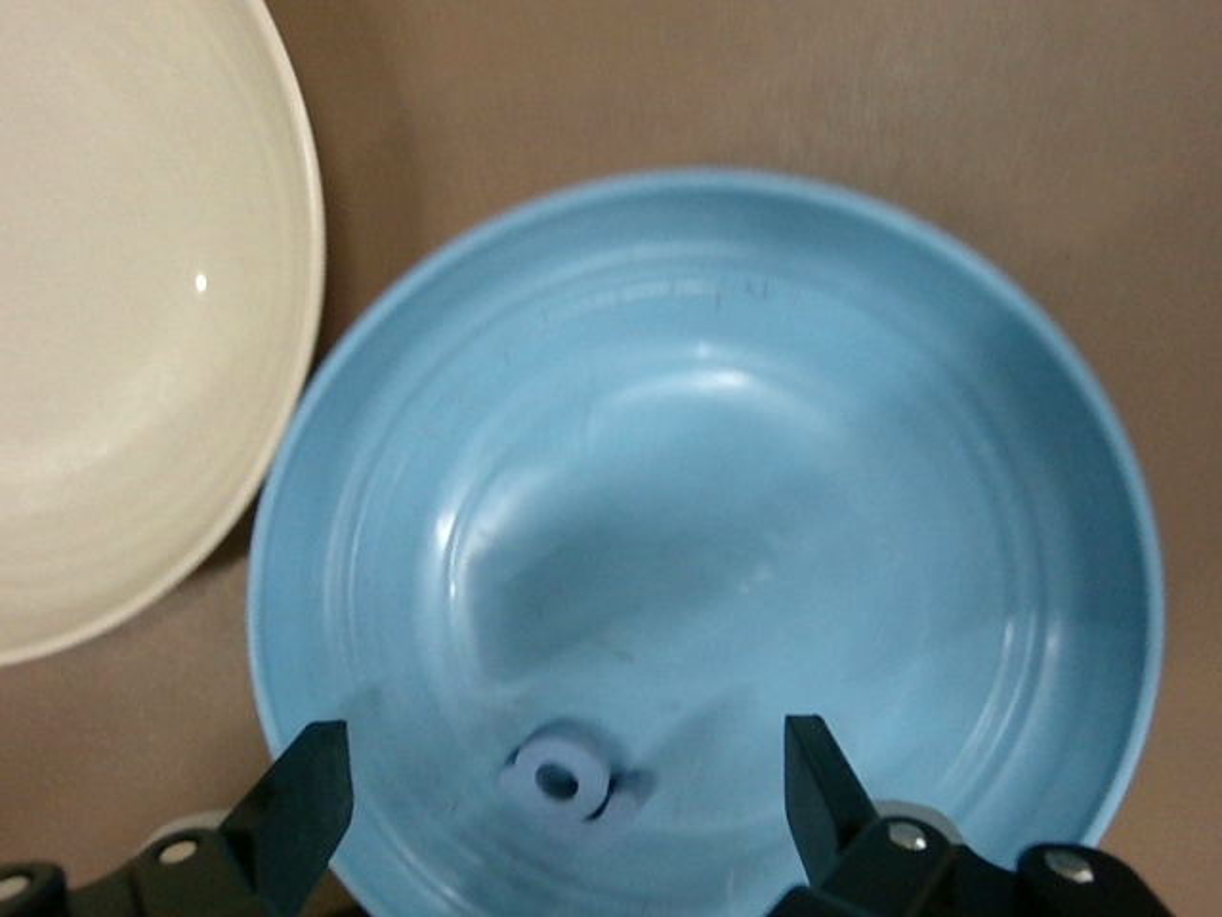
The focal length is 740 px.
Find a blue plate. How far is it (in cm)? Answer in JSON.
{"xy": [917, 478], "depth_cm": 17.5}
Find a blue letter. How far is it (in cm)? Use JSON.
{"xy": [566, 776], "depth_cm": 18.6}
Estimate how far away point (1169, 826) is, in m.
0.19
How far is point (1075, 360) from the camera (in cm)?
14.9
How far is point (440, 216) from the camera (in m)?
0.18
